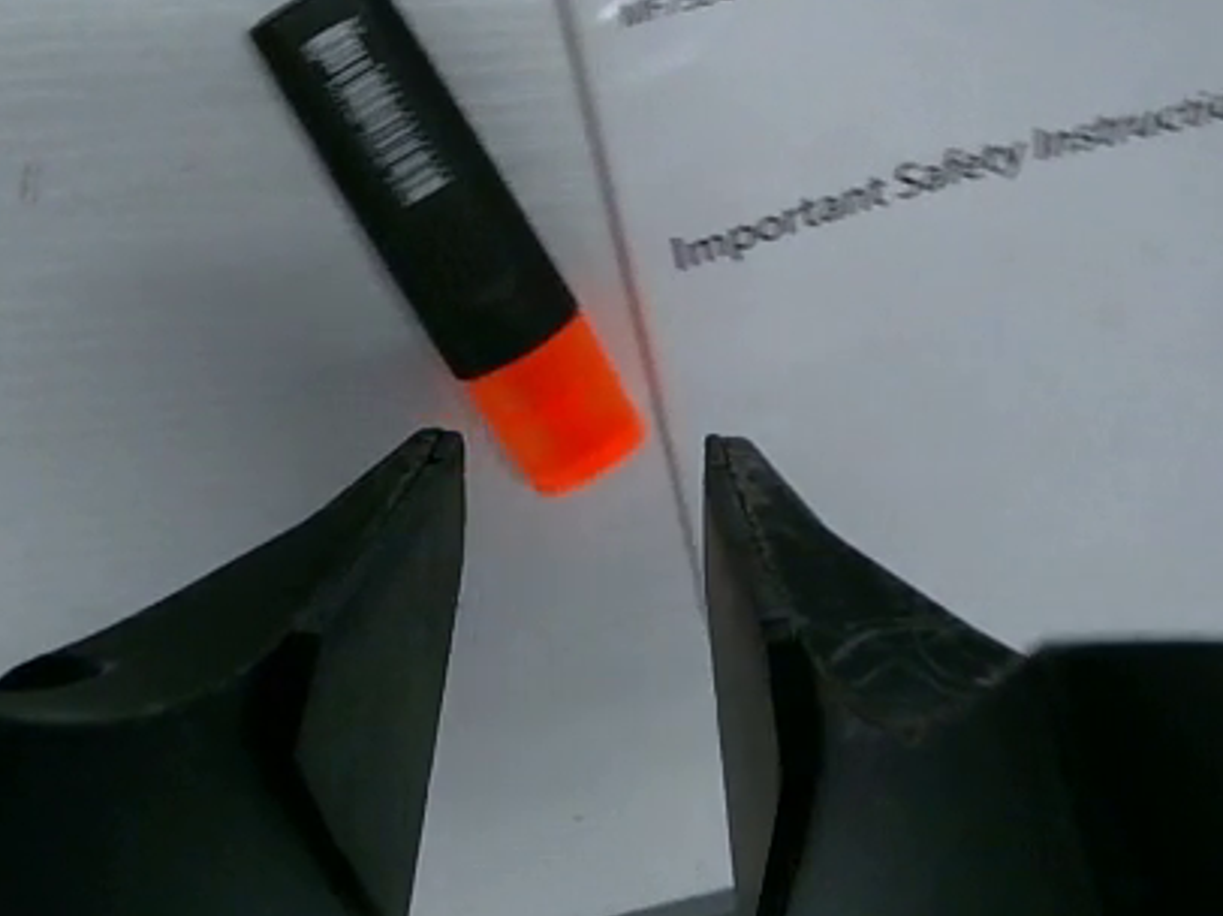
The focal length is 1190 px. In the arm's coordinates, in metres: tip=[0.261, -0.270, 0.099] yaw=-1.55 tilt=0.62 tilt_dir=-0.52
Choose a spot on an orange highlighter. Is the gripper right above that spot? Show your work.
Orange highlighter: at (453, 227)
Going straight down, the gripper lands at: (457, 288)
Gap right in the image ≈ -0.001 m
Gap up in the image ≈ 0.011 m
Image right, in the arm's axes = (cos(yaw), sin(yaw)) = (cos(-1.55), sin(-1.55)) = (0.021, -1.000)
Image up, in the arm's axes = (-sin(yaw), cos(yaw)) = (1.000, 0.021)
Move = gap right × image right + gap up × image up = -0.001 × (0.021, -1.000) + 0.011 × (1.000, 0.021) = (0.011, 0.001) m
Target = tip + move = (0.261, -0.270) + (0.011, 0.001) = (0.272, -0.269) m
Length of the move = √(0.011² + 0.001²) = 0.011 m
Lined up (within 0.02 m)? 0.011 < 0.02, so yes
